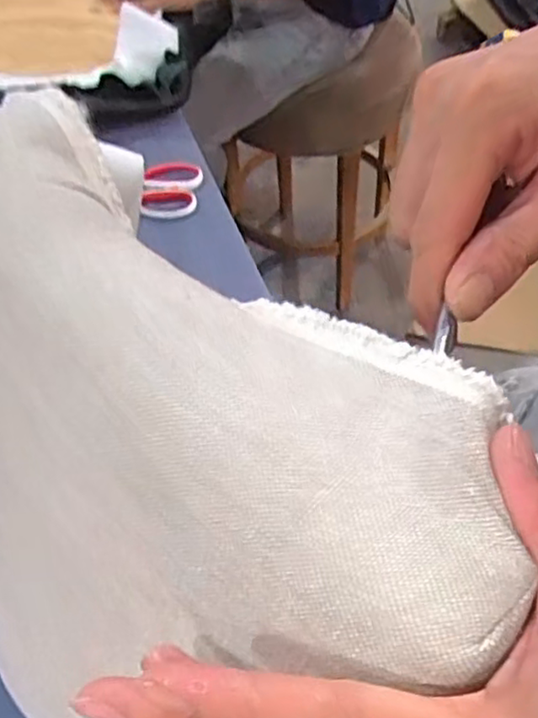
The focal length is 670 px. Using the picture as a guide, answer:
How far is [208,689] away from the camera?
0.143 metres

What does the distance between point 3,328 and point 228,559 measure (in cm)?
14.0

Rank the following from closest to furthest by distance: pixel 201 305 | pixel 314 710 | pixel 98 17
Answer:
pixel 314 710, pixel 201 305, pixel 98 17

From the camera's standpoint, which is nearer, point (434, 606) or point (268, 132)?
point (434, 606)

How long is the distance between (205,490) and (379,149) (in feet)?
5.610

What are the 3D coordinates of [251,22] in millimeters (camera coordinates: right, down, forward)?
(-32, -642, 1439)

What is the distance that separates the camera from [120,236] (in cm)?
29.3

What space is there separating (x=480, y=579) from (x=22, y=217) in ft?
0.738

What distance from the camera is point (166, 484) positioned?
0.204 metres

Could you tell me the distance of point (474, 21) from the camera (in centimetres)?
258.9

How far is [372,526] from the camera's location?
0.583 ft

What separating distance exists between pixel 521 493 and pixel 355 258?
1.756 meters

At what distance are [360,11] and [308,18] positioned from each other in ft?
0.521

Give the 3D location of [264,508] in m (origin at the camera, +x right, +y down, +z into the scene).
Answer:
(-0.001, 0.043, 0.186)

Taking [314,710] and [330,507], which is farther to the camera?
[330,507]

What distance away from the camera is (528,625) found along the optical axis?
17.7 cm

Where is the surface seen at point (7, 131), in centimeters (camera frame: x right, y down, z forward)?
(-11.9, -10.0, 32.9)

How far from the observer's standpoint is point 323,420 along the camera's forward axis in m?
0.201

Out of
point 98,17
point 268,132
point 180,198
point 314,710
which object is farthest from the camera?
point 268,132

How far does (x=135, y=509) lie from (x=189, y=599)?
0.035m

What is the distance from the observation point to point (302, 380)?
216mm

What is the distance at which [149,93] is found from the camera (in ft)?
3.359

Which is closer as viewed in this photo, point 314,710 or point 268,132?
point 314,710
